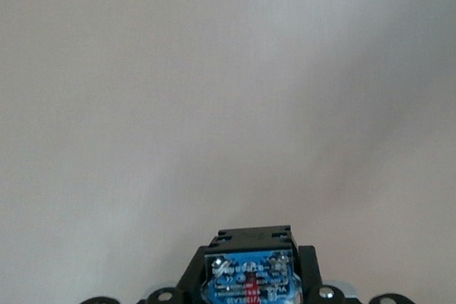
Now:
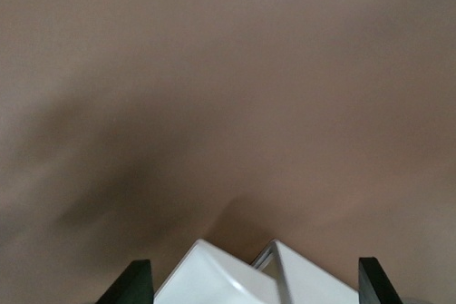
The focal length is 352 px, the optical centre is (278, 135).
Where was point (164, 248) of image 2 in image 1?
out of view
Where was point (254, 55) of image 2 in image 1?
[326, 88]
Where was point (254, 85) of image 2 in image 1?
[339, 135]
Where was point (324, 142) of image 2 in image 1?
out of view
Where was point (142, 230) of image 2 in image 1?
out of view
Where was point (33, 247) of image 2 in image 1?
out of view
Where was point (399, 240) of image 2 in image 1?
out of view
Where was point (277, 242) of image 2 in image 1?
out of view
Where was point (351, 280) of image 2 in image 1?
out of view
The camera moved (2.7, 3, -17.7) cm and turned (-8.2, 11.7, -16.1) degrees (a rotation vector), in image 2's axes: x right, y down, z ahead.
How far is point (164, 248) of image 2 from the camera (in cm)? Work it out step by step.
Match in image 1: out of view, so can't triangulate
Depth by eye ~ 49.1 cm
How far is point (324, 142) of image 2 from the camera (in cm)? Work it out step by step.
Match in image 1: out of view, so can't triangulate
Depth by eye ~ 48.2 cm
